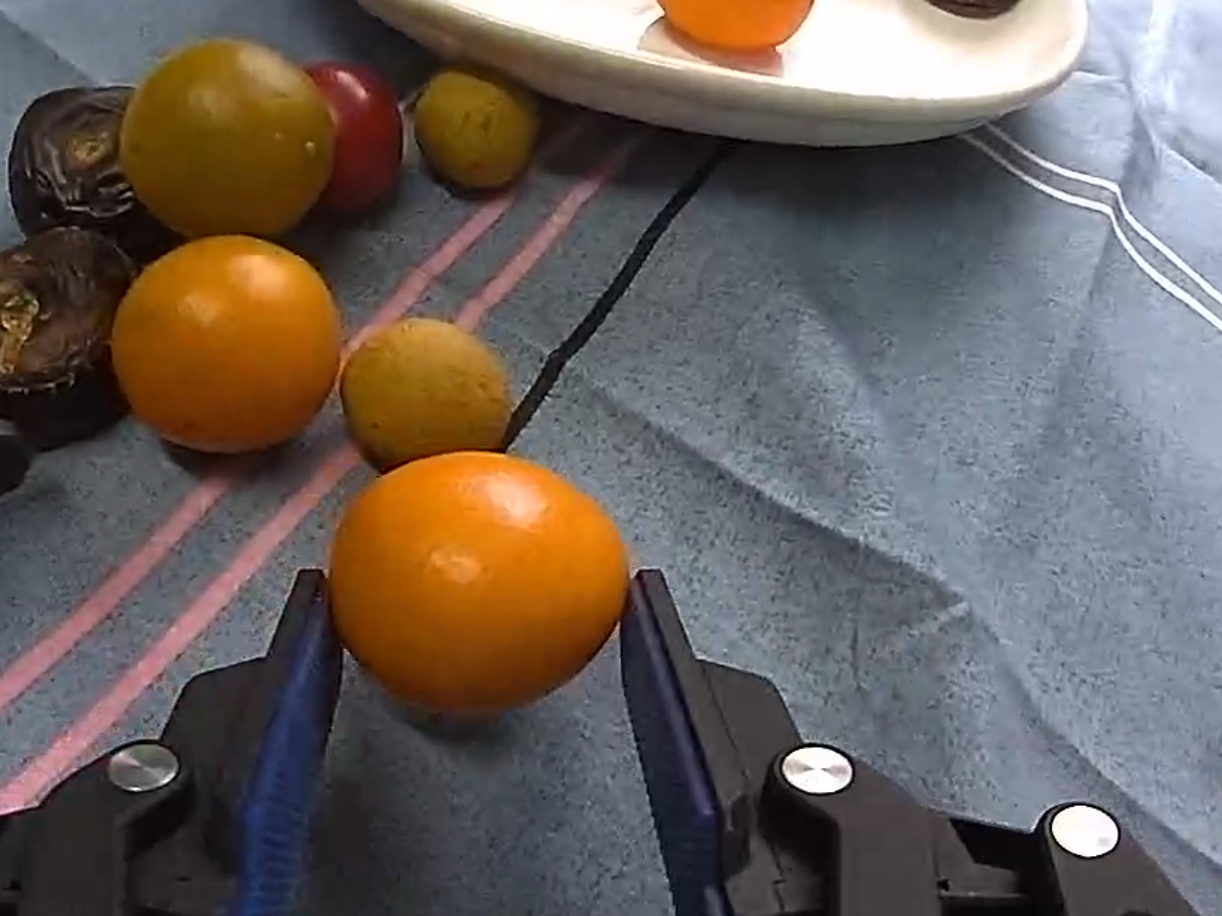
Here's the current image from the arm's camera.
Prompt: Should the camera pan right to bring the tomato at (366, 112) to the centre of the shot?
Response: no

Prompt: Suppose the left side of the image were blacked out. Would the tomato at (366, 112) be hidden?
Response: yes

